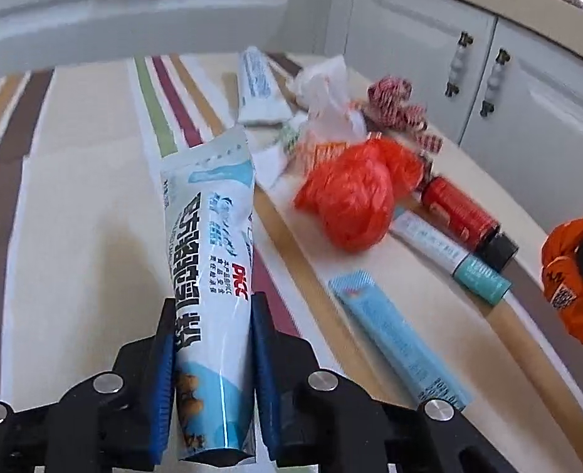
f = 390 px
I want to know how far the spot at (x=422, y=190) is from the camera. No need to be exact. -> About 24 centimetres.
Tell me how far it is between the white packet at pixel (x=209, y=257) and the spot at (x=57, y=51). No need to be exact. -> My estimate is 63 centimetres.
Could you estimate how far the white packet at pixel (x=209, y=257) is from the camera? No need to be exact. -> Around 12 centimetres.
How much more remote from the camera is the spot at (x=57, y=51) than the spot at (x=331, y=224)? No need to be exact. -> Around 32 centimetres deeper.
When you look at this picture and think about how far things are from the camera, which would you say is nearer, the spot at (x=503, y=192) or the spot at (x=472, y=338)? -> The spot at (x=472, y=338), by the look of it.
Could you tell me how far apart the spot at (x=396, y=294) and the spot at (x=309, y=136) really are? No need to be exact. -> About 12 centimetres, straight-line.
how far between the spot at (x=472, y=338) and the spot at (x=503, y=192)
No need to be exact. -> Around 16 centimetres, point to point.
Please tell me the depth of the spot at (x=309, y=136) as seen from the camera. No need to be exact. -> Estimated at 24 centimetres.
